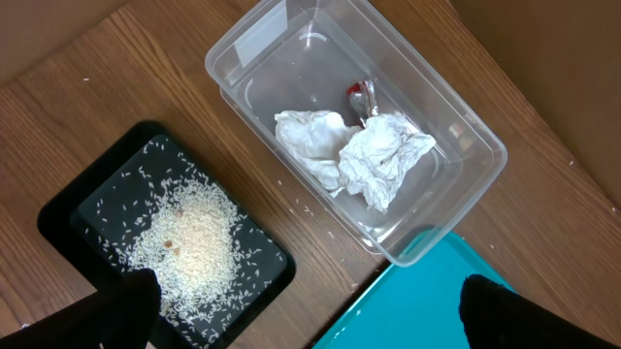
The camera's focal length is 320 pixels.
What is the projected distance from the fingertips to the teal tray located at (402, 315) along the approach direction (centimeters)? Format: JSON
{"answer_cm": 23.1}
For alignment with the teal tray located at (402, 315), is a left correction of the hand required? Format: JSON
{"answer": false}
